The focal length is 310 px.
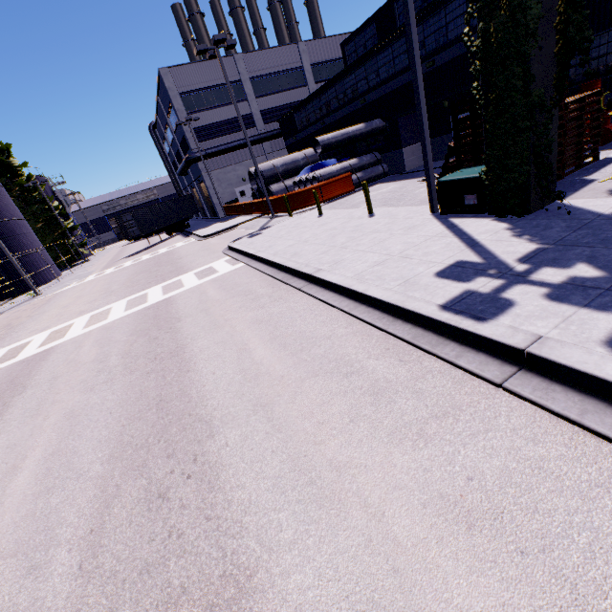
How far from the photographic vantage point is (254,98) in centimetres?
3475

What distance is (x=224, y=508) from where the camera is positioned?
2971 millimetres

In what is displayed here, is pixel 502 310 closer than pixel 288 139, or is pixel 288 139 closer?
pixel 502 310

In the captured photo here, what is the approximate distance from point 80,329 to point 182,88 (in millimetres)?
31855

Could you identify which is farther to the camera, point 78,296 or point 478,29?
point 78,296

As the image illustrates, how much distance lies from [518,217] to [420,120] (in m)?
3.74

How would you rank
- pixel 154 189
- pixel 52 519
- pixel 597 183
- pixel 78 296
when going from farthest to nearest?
pixel 154 189 > pixel 78 296 > pixel 597 183 > pixel 52 519

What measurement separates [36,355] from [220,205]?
27980 millimetres

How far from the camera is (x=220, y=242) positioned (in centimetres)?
1936

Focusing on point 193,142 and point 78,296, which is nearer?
point 78,296

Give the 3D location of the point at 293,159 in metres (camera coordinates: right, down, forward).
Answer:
(-1.11, -12.64, 26.34)

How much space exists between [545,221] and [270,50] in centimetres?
4007

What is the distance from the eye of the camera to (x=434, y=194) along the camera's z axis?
353 inches

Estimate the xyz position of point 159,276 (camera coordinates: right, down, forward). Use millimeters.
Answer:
(-7233, -1437, 15078)

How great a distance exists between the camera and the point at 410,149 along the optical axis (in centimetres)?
2123

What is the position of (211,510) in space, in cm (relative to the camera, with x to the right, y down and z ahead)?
(-92, 200, 299)

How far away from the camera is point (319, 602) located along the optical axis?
6.95 ft

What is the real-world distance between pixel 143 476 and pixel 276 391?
1.86 meters

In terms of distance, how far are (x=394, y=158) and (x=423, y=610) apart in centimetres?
2422

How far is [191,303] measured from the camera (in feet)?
30.8

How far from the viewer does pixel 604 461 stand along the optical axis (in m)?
2.36

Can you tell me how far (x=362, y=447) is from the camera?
311cm

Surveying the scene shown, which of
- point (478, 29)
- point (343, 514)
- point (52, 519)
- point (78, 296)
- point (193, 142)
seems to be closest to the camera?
point (343, 514)
